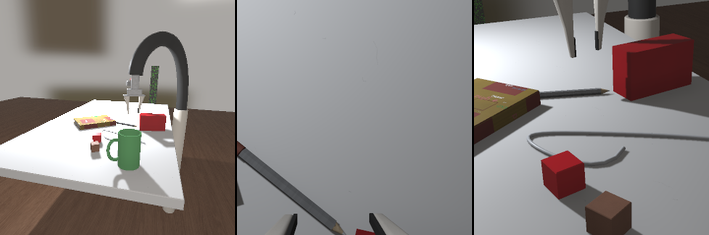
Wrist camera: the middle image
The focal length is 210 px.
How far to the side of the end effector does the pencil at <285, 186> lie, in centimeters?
4.0 cm left
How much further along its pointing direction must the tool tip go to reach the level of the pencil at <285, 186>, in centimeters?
5.1 cm
